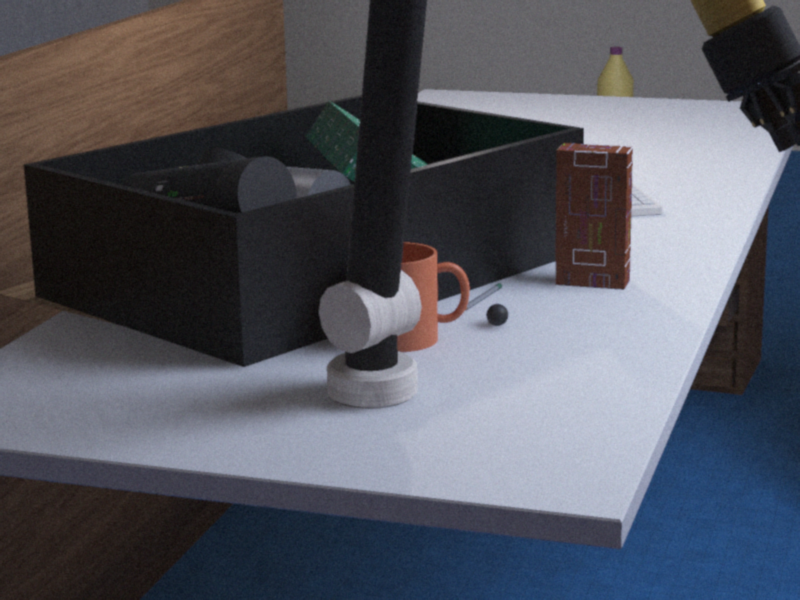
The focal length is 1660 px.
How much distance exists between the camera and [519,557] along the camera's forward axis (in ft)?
10.325

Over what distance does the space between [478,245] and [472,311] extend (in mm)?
110

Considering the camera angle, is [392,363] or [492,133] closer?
[392,363]

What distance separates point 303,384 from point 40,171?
48.1 cm

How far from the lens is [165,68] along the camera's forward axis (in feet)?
9.686

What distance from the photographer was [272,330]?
6.033ft

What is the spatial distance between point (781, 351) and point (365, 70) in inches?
111.68

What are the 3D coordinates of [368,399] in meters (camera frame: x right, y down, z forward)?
(-0.032, 0.101, 1.688)

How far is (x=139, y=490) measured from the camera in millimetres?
1576

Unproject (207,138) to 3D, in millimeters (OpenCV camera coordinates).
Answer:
(-258, -217, 2222)

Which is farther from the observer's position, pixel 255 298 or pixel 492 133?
pixel 492 133

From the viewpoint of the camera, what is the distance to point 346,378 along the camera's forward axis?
1.690 meters

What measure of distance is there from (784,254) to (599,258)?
10.326 feet

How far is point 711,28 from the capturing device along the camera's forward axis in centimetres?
132.2

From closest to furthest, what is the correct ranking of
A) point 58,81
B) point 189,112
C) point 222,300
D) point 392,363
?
point 392,363 → point 222,300 → point 58,81 → point 189,112

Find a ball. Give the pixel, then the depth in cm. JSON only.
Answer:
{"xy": [497, 314], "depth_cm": 192.6}

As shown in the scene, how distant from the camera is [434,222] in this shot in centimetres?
199.9

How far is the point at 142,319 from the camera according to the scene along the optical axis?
1933 mm
